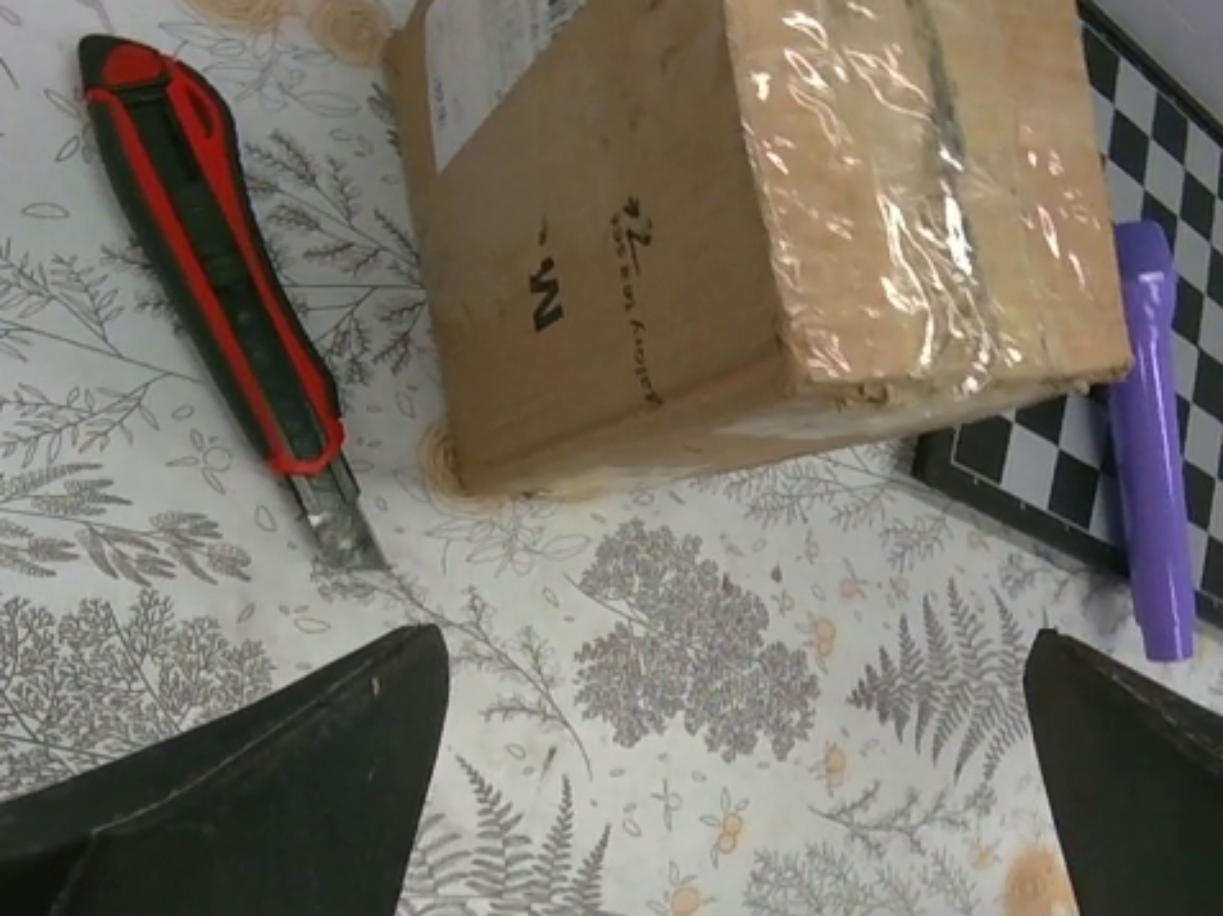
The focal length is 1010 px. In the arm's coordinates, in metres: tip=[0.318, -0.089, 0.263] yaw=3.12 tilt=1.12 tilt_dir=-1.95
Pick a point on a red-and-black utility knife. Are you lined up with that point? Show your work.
Red-and-black utility knife: pixel (165, 127)
Where the gripper would land if lowered straight down: (329, 659)
Gap right in the picture ≈ -0.065 m
Gap up in the picture ≈ 0.164 m
Picture right, in the arm's axes = (cos(yaw), sin(yaw)) = (cos(3.12), sin(3.12)) = (-1.000, 0.022)
Picture up, in the arm's axes = (-sin(yaw), cos(yaw)) = (-0.022, -1.000)
Move = gap right × picture right + gap up × picture up = -0.065 × (-1.000, 0.022) + 0.164 × (-0.022, -1.000) = (0.061, -0.165) m
New position = tip + move = (0.318, -0.089) + (0.061, -0.165) = (0.379, -0.254) m
Distance to move = √(0.061² + (-0.165)²) = 0.176 m
Lined up (within 0.02 m)? 0.176 ≥ 0.02, so no
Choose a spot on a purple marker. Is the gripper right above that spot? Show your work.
Purple marker: pixel (1144, 398)
Where the gripper would land if lowered straight down: (329, 659)
Gap right in the picture ≈ 0.378 m
Gap up in the picture ≈ 0.139 m
Picture right, in the arm's axes = (cos(yaw), sin(yaw)) = (cos(3.12), sin(3.12)) = (-1.000, 0.022)
Picture up, in the arm's axes = (-sin(yaw), cos(yaw)) = (-0.022, -1.000)
Move = gap right × picture right + gap up × picture up = 0.378 × (-1.000, 0.022) + 0.139 × (-0.022, -1.000) = (-0.381, -0.131) m
New position = tip + move = (0.318, -0.089) + (-0.381, -0.131) = (-0.063, -0.220) m
Distance to move = √((-0.381)² + (-0.131)²) = 0.403 m
Lined up (within 0.02 m)? 0.403 ≥ 0.02, so no
